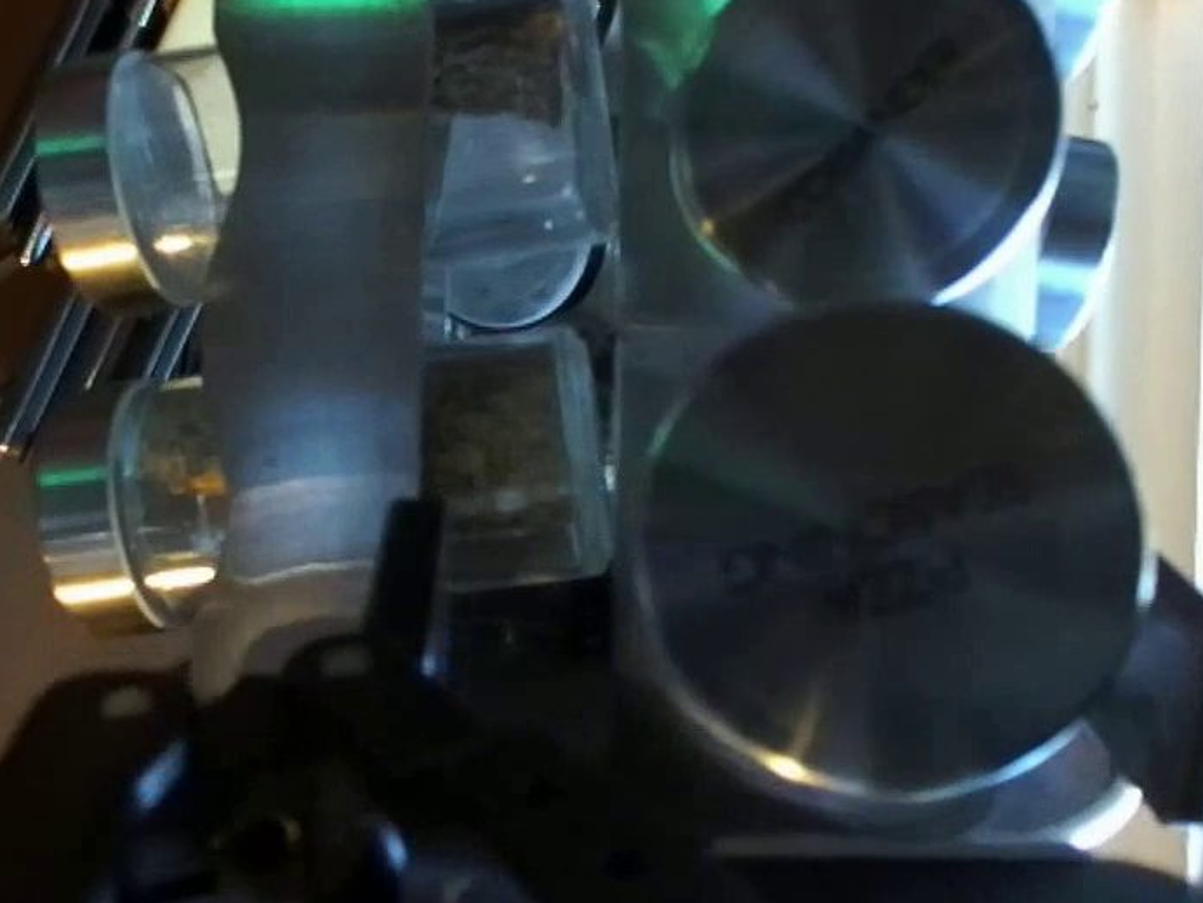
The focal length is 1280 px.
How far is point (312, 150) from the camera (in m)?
0.201
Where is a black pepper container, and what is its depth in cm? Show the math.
Pixel: (890, 550)
Endpoints: (633, 557), (1143, 557)
Span in pixels = 1143 - 633 = 510 px
Real span ~ 4.6 cm
Depth = focal length * real span / span in pixels = 1280 * 4.6 / 510 = 11.5 cm
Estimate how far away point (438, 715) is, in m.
0.108
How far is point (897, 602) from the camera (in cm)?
11.8
